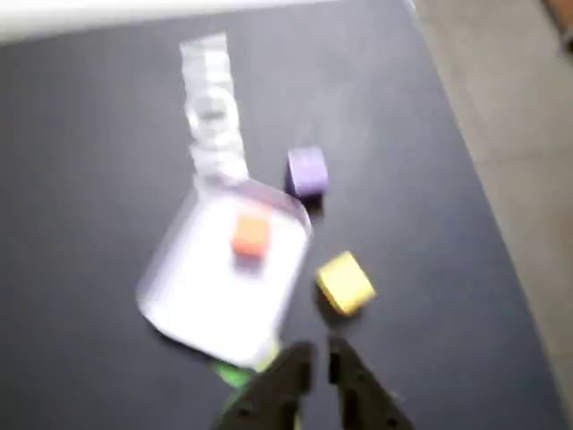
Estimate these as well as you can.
(1) A point further along the ray from the yellow block at pixel (346, 287) past the orange block at pixel (253, 228) lies on which side of the orange block at pixel (253, 228), left or right?
1) right 2) left
Solution: 2
(2) After swapping the yellow block at pixel (346, 287) with the orange block at pixel (253, 228), is the yellow block at pixel (346, 287) on the left or right side of the orange block at pixel (253, 228), as seen by the camera?
1) left 2) right
Solution: 1
(3) Would the yellow block at pixel (346, 287) have a bigger row number than the purple block at pixel (307, 166) in an image array where row 0 is the top?
1) yes 2) no
Solution: 1
(4) Sweeping a ruler's edge top-to-bottom across the picture, which object does it meet first, the purple block at pixel (307, 166) or the yellow block at pixel (346, 287)?
1) the purple block 2) the yellow block
Solution: 1
